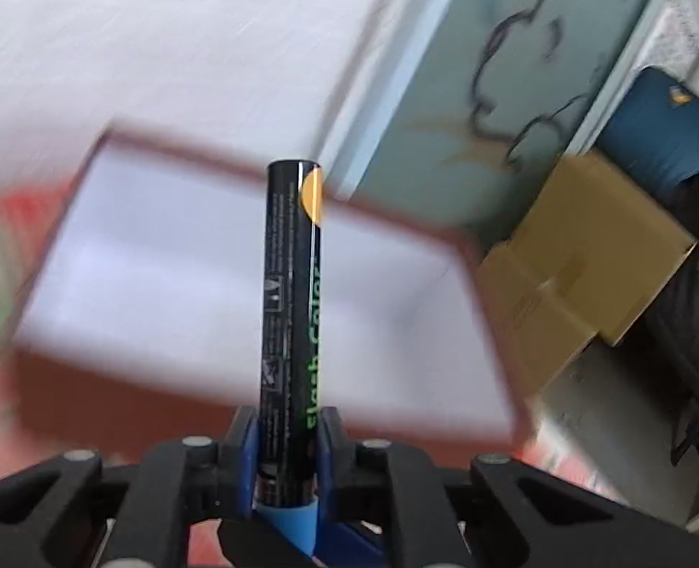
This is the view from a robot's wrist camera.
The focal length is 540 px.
(1) How far does the camera sit from the surface at (105, 102)? Reply in plain English.
Solution: From where the picture was taken, the surface at (105, 102) is about 43.3 cm away.
(2) Estimate how far from the lens the surface at (16, 298) is. Reply in plain English.
Solution: Seen from the camera, the surface at (16, 298) lies at a depth of 30.0 cm.
(3) Need the farther of the surface at (415, 172) and the surface at (395, 117) from the camera. Reply in plain English.
Solution: Comparing the surface at (415, 172) with the surface at (395, 117), the object at greater depth is the surface at (415, 172).
(4) In this photo, does the surface at (537, 231) lie less than 70 cm from the point the shot was taken from?
Solution: No.
(5) Need the farther of the surface at (330, 320) and the surface at (120, 256) from the camera. Reply in plain English.
Solution: Comparing the surface at (330, 320) with the surface at (120, 256), the object at greater depth is the surface at (330, 320).
